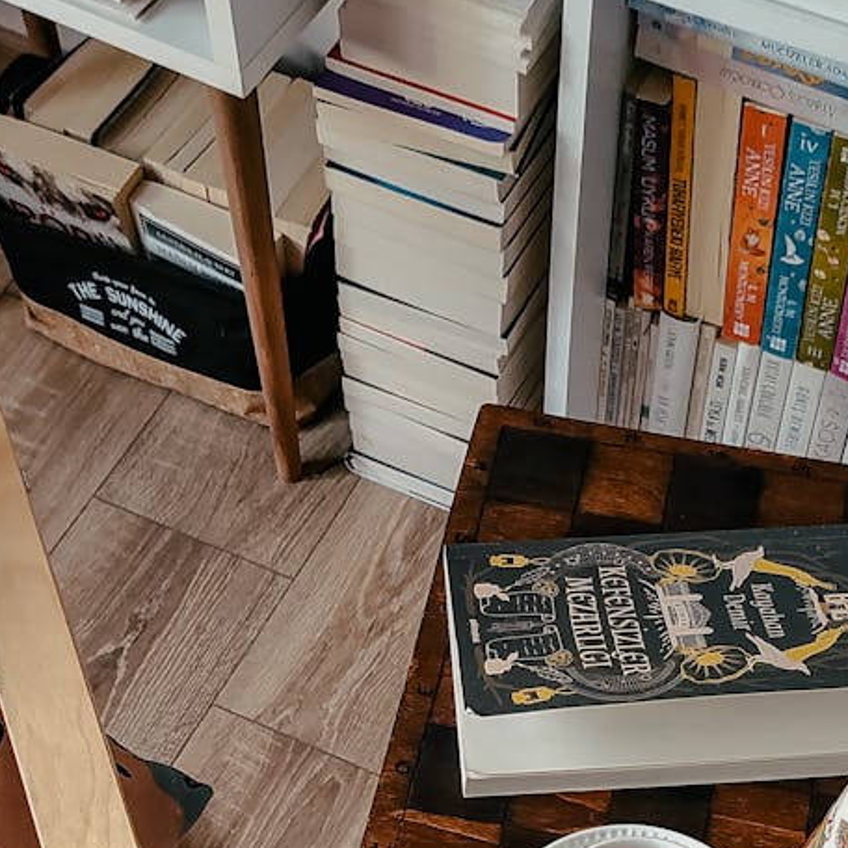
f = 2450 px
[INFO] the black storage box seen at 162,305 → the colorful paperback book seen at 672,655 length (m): 0.8
